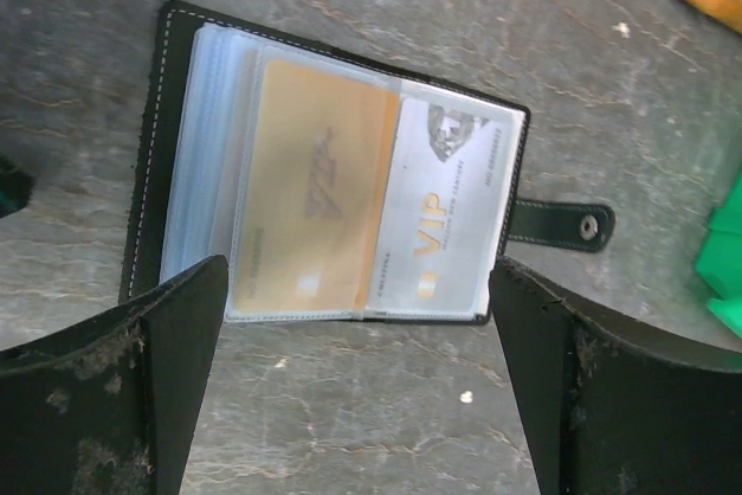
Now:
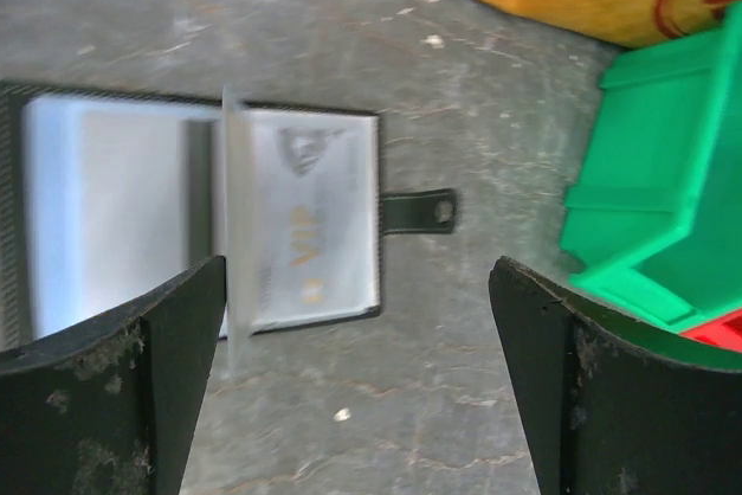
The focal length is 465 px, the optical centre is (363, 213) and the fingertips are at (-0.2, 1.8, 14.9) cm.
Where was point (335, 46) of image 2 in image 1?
[533, 16]
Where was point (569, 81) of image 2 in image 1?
[737, 96]
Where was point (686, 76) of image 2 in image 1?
out of view
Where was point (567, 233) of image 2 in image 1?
[704, 256]
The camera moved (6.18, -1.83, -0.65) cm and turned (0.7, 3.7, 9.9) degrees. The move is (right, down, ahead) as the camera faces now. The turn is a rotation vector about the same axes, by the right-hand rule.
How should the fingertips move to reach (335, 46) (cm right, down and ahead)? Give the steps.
In image 1: (533, 16)
Lens distortion: small
Without the rotation = (533, 16) rotated by (-0.7, -3.7, -9.9) degrees = (464, 3)
Disparity in x = 464 - 335 = 129 px
Pixels from centre = 464 - 363 = 101 px
Depth = (focal length * move right - pixels from centre * move ahead) / disparity = (465 * 6.18 - 101 * (-0.65)) / 129 = (2873.7 - (-65.65)) / 129 = 2939.35 / 129 = 22.8 cm
Right of the camera = (x - centre x) * depth / focal length = (335 - 363) * 22.8 / 465 = -1.4 cm
Down from the camera = (y - centre y) * depth / focal length = (46 - 213) * 22.8 / 465 = -8.2 cm
Offset = (right, down, depth) - fingertips = (-1.4, -8.2, 22.8) - (-0.2, 1.8, 14.9) = (-1.2, -10.0, 7.9) cm
Would closing now pinch that exact spot? no
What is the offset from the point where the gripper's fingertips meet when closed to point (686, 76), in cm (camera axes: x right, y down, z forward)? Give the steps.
In image 1: out of view, so can't triangulate
Depth ~ 27.2 cm
Right of the camera ~ 19.2 cm
Down from the camera ~ -8.1 cm
Offset = (right, down, depth) - fingertips = (19.2, -8.1, 27.2) - (-0.2, 1.8, 14.9) = (19.4, -9.9, 12.3) cm
Would closing now pinch that exact spot? no
